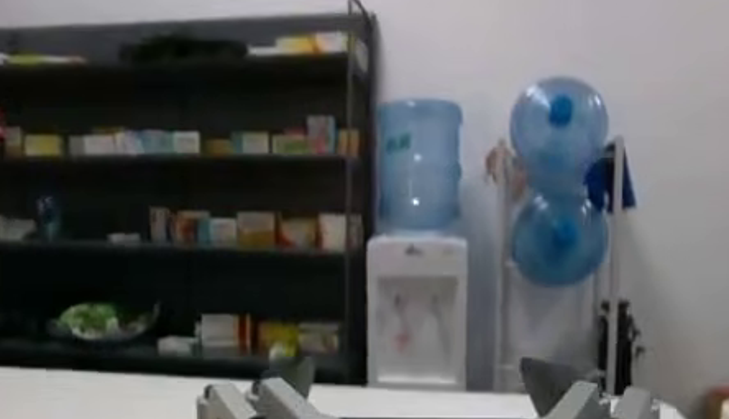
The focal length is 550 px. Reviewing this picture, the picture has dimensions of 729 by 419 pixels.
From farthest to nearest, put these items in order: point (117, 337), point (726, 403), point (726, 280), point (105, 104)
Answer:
point (105, 104), point (117, 337), point (726, 280), point (726, 403)

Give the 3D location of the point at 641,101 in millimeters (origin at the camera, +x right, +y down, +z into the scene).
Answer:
(918, -358, 1772)

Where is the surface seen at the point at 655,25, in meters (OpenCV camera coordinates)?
(0.952, -0.599, 1.754)

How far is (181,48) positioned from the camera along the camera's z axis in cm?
188.6

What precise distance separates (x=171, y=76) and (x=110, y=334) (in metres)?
0.91

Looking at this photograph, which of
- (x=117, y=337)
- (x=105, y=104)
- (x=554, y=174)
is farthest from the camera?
(x=105, y=104)

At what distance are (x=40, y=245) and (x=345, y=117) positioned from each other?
3.781 ft

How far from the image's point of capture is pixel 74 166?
220.3 cm

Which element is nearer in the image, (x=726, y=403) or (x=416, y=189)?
(x=726, y=403)

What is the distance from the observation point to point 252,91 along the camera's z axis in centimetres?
202.8

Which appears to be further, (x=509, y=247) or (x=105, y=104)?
(x=105, y=104)

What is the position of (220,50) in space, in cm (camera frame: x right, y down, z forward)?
(-48.4, -53.6, 190.6)

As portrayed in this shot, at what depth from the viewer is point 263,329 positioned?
196.2cm

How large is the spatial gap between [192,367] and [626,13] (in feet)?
6.49

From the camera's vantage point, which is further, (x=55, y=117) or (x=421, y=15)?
(x=55, y=117)

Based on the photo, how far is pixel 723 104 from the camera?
1.72m

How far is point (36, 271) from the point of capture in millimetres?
2233

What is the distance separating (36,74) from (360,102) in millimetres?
1158

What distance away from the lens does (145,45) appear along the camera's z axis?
188.6cm

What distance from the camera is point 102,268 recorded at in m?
2.17

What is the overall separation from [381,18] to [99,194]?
1.28 meters

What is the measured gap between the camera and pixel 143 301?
7.034 ft

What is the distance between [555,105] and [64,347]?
1.80m
